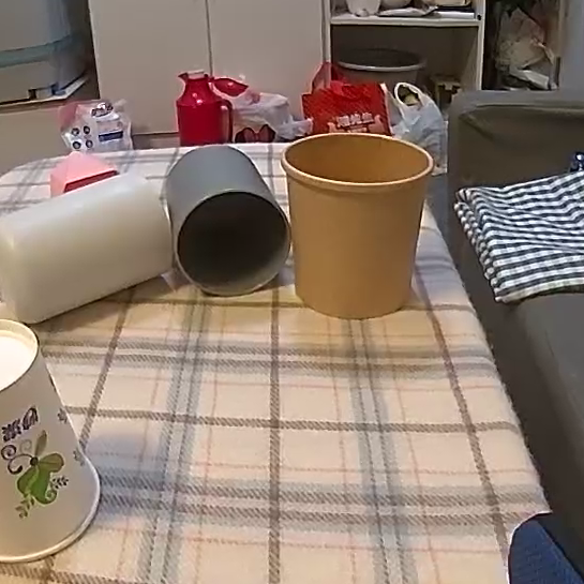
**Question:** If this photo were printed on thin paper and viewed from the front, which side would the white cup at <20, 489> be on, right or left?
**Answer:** Left.

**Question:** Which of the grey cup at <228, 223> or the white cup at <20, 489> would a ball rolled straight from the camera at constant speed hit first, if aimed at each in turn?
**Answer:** The white cup.

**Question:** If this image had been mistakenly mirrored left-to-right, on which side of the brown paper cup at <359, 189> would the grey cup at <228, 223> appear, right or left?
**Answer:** Right.

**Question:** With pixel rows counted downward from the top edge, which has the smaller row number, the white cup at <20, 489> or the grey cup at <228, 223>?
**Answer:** The grey cup.

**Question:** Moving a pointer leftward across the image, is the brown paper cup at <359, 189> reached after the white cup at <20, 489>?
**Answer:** No.

